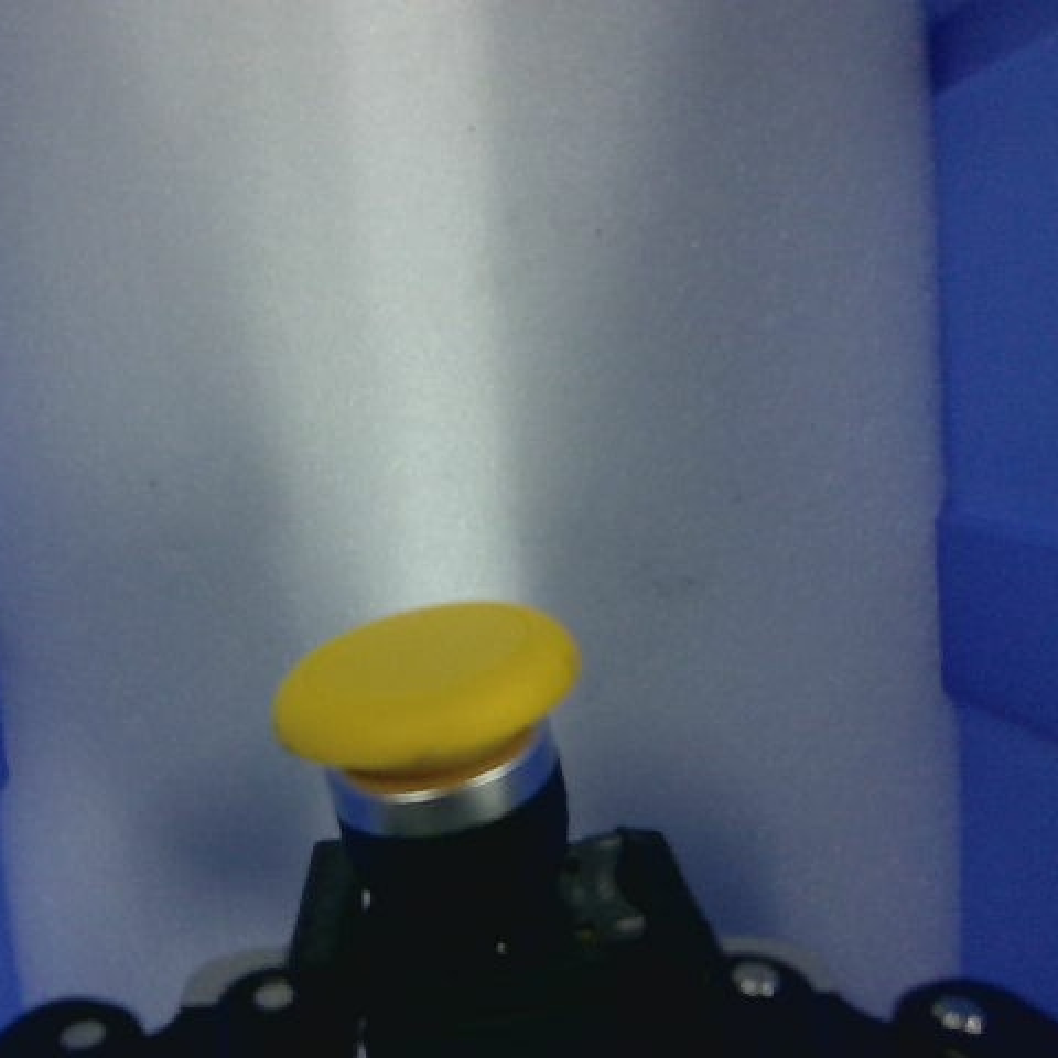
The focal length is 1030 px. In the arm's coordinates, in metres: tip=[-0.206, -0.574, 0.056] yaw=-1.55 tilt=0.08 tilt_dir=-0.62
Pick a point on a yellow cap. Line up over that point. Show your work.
Yellow cap: at (433, 688)
Going straight down, the gripper lands at: (485, 898)
Error right in the picture ≈ -0.008 m
Error up in the picture ≈ 0.037 m
Picture right, in the arm's axes = (cos(yaw), sin(yaw)) = (cos(-1.55), sin(-1.55)) = (0.021, -1.000)
Picture up, in the arm's axes = (-sin(yaw), cos(yaw)) = (1.000, 0.021)
Move = error right × picture right + error up × picture up = -0.008 × (0.021, -1.000) + 0.037 × (1.000, 0.021) = (0.037, 0.009) m
Target = tip + move = (-0.206, -0.574) + (0.037, 0.009) = (-0.169, -0.565) m
Length of the move = √(0.037² + 0.009²) = 0.038 m
Lined up already (within 0.02 m)? 0.038 ≥ 0.02, so no
